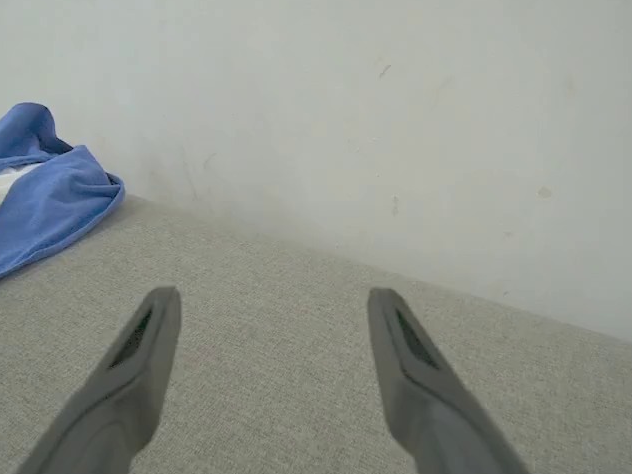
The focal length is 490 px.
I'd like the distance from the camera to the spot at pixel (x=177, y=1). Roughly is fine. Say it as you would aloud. fifty centimetres
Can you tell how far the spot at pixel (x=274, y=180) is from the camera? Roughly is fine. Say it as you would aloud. fifty-six centimetres
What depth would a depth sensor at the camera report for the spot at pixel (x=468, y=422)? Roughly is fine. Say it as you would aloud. eight centimetres
